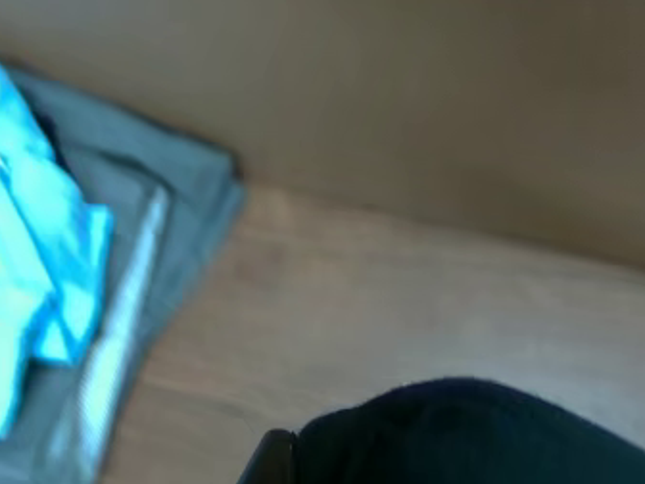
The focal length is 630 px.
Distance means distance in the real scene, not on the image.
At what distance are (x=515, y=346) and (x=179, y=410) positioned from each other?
0.229 meters

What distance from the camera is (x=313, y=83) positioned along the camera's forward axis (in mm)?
334

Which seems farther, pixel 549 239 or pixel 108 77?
pixel 549 239

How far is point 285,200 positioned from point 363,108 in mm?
146

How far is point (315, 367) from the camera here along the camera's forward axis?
42.1cm

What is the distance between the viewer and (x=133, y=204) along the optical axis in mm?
398

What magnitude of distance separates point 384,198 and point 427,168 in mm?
59

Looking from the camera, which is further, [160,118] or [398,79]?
[160,118]

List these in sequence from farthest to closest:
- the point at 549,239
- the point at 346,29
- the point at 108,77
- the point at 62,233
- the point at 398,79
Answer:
the point at 549,239 → the point at 108,77 → the point at 62,233 → the point at 398,79 → the point at 346,29

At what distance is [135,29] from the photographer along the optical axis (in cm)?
33.4

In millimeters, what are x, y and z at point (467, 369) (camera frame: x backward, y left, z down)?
(-416, -96, 85)

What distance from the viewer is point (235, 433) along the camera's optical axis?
0.406 metres

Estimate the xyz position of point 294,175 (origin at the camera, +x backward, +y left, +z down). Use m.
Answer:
(-0.441, 0.020, -0.047)

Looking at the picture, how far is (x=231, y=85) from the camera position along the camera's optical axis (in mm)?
358

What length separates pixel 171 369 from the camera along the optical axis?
1.395 ft

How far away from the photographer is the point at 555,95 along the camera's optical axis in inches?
11.51

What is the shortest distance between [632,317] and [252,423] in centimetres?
26.5

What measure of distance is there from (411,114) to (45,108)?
237mm

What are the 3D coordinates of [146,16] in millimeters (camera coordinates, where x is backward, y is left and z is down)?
(-321, 91, -117)

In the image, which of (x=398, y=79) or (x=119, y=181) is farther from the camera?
(x=119, y=181)

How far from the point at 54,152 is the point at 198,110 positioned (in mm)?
98

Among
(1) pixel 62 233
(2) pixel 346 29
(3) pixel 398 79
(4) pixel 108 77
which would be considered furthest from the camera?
(4) pixel 108 77

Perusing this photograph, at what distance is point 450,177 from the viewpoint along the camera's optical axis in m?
0.387
